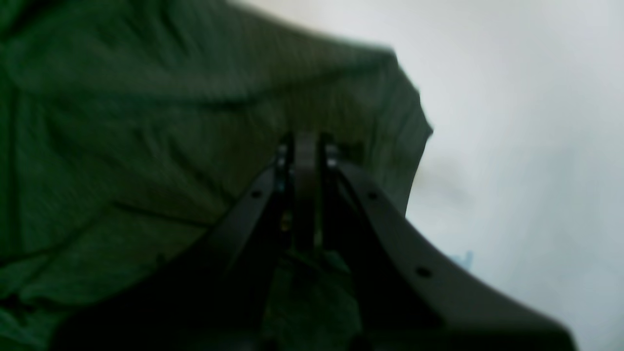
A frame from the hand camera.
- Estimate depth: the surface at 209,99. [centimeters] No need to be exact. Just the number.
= 13
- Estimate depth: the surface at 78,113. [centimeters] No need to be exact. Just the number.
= 13
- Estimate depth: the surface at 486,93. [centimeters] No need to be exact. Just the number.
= 15
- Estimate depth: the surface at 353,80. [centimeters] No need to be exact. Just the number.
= 13
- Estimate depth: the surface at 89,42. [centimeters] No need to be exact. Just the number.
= 13
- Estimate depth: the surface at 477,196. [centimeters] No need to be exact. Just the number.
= 16
